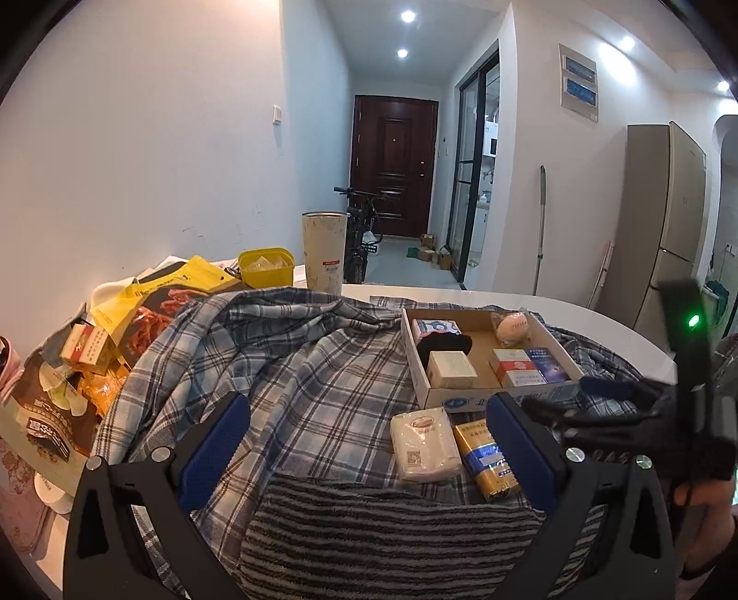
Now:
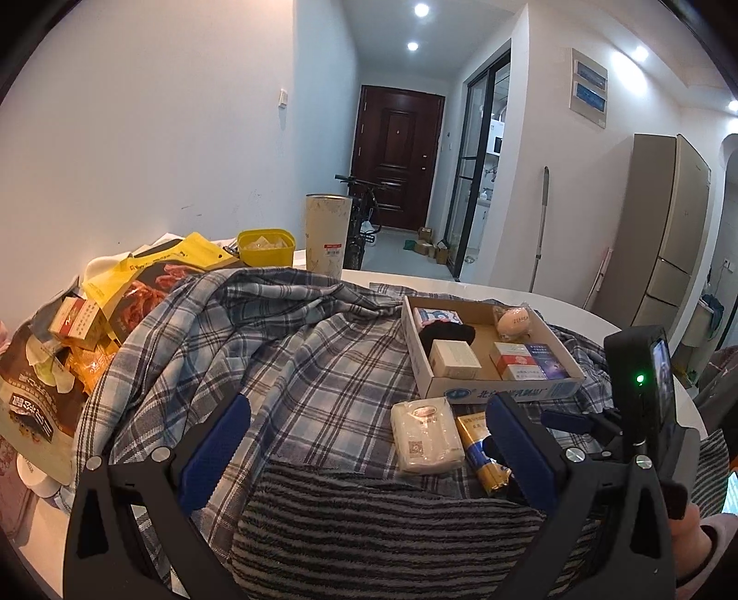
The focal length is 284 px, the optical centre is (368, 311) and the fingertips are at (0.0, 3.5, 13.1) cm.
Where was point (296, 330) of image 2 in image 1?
[298, 348]
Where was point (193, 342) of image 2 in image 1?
[199, 364]
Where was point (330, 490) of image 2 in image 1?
[331, 499]
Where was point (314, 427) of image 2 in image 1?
[317, 441]
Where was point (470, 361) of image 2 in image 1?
[466, 371]
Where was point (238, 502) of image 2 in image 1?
[246, 513]
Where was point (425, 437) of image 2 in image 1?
[423, 447]
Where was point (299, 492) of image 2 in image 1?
[301, 502]
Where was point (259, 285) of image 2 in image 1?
[260, 306]
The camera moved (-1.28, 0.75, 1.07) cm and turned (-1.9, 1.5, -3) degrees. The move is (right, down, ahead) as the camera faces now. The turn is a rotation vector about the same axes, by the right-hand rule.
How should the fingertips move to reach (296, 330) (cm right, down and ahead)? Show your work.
In image 1: (298, 348)
Lens distortion: small
Without the rotation = (298, 348) rotated by (1.9, -1.5, 3) degrees = (289, 335)
Disparity in x = 289 - 296 = -7 px, too small to triangulate
Depth by eye ≈ 37.3 cm
Right of the camera ≈ -9.7 cm
Down from the camera ≈ 2.6 cm
Offset = (right, down, depth) - fingertips = (-9.7, 2.6, 37.3) - (0.0, 3.5, 13.1) = (-9.7, -0.9, 24.2) cm
Would the fingertips close on that exact spot? no
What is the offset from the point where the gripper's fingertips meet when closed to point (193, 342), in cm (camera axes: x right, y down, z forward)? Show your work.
In image 1: (199, 364)
Lens distortion: too large to triangulate
Depth by eye ≈ 25.8 cm
Right of the camera ≈ -18.6 cm
Down from the camera ≈ 3.3 cm
Offset = (right, down, depth) - fingertips = (-18.6, 3.3, 25.8) - (0.0, 3.5, 13.1) = (-18.6, -0.2, 12.7) cm
Would the fingertips close on that exact spot? no
